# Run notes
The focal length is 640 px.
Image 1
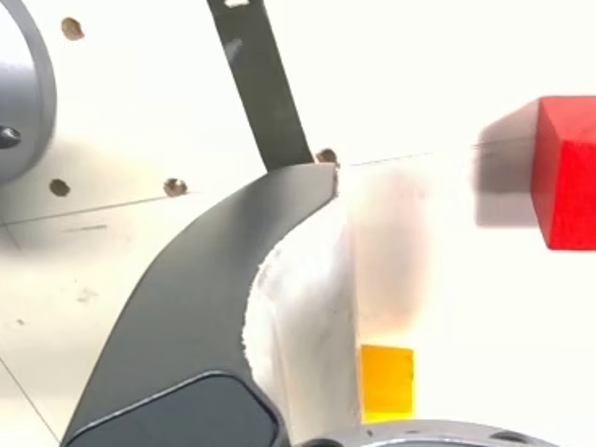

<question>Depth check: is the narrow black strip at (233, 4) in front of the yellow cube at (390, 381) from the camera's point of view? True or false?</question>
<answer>true</answer>
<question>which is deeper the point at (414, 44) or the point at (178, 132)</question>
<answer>Probably the point at (178, 132).</answer>
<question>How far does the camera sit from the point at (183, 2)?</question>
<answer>Its depth is about 22.6 centimeters.</answer>
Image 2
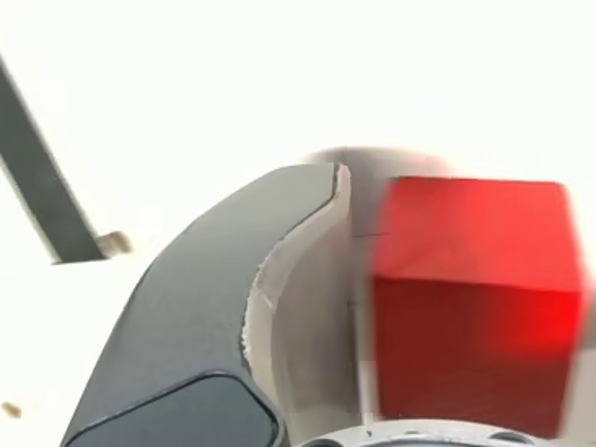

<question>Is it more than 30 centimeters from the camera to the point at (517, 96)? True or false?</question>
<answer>false</answer>
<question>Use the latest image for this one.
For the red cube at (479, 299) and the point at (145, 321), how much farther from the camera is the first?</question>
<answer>Around 3.0 centimeters deeper.</answer>
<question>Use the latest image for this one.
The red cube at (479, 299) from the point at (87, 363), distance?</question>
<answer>Best guess: 15.1 centimeters.</answer>
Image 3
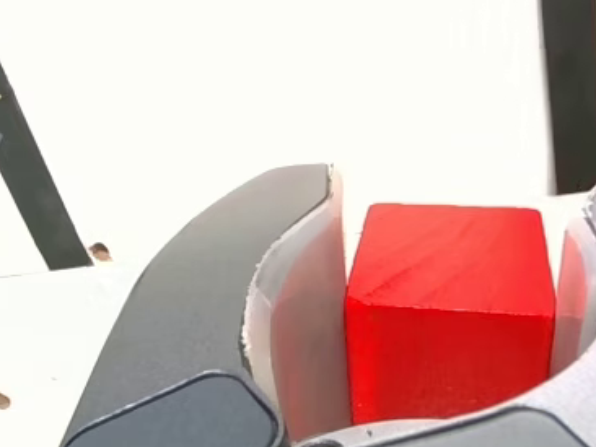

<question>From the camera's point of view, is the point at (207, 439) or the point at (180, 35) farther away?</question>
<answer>It's the point at (180, 35).</answer>
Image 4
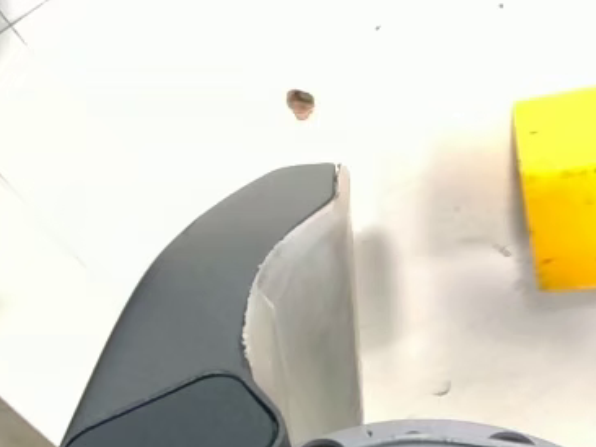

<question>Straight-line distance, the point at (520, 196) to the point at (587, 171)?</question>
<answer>That's roughly 5.2 centimeters.</answer>
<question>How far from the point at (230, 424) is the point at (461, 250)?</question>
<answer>The distance is about 16.6 centimeters.</answer>
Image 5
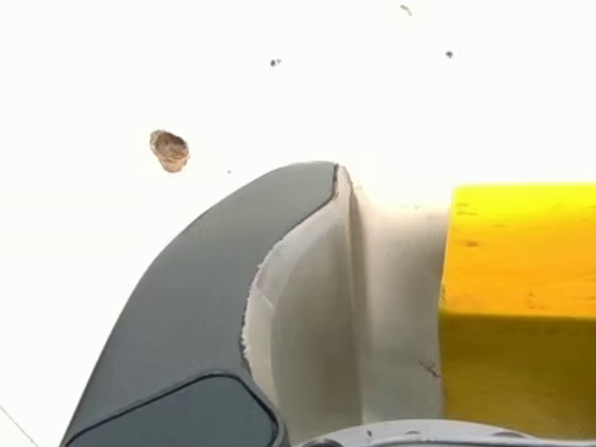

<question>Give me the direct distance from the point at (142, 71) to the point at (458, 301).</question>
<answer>Somewhere around 8.2 centimeters.</answer>
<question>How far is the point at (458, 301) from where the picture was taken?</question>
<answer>The depth is 10.1 centimeters.</answer>
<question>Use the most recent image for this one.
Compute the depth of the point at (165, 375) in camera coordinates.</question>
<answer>Estimated at 7.6 centimeters.</answer>
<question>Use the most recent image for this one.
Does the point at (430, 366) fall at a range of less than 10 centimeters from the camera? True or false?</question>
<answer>false</answer>
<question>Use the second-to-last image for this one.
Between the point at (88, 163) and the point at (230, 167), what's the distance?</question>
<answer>Just about 5.3 centimeters.</answer>
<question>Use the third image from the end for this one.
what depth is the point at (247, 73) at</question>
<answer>Depth: 20.3 centimeters.</answer>
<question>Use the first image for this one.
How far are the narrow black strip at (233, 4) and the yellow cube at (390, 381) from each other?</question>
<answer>Straight line: 17.6 centimeters.</answer>
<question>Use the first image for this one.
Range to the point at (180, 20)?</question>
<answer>Its depth is about 23.0 centimeters.</answer>
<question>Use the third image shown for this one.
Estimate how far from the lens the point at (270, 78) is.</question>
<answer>Its depth is about 20.3 centimeters.</answer>
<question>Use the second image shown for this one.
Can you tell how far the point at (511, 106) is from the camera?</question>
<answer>It's roughly 13.5 centimeters from the lens.</answer>
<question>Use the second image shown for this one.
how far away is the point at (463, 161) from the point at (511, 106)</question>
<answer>Looks like 1.7 centimeters.</answer>
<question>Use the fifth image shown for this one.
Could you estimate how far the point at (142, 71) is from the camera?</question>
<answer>About 13.7 centimeters.</answer>
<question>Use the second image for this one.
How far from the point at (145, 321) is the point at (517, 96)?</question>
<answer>Roughly 9.2 centimeters in a straight line.</answer>
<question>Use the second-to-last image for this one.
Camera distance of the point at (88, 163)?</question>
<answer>Close to 23.3 centimeters.</answer>
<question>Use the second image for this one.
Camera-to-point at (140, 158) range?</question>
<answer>Somewhere near 16.8 centimeters.</answer>
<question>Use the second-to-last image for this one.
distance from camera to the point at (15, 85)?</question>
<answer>I'd estimate 22.0 centimeters.</answer>
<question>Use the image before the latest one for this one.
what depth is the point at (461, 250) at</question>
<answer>I'd say 22.0 centimeters.</answer>
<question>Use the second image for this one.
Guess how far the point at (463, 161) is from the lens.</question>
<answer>Approximately 14.5 centimeters.</answer>
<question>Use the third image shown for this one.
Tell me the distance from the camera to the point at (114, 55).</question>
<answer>Roughly 21.0 centimeters.</answer>
